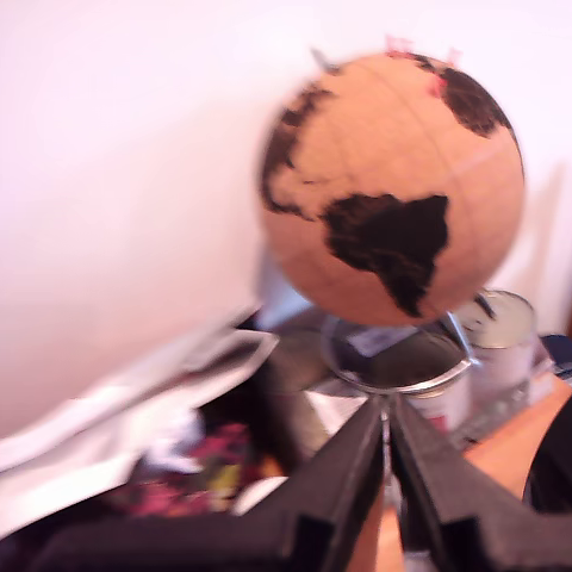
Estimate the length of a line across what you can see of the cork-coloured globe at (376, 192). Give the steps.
Real size ≈ 19.7 cm
Edges: (261, 217), (521, 161)
Size in pixels = sqrt((521 - 261)^2 + (217 - 161)^2) = 266 px
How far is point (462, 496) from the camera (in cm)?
8.3
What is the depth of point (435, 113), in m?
0.36
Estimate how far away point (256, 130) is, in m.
0.51
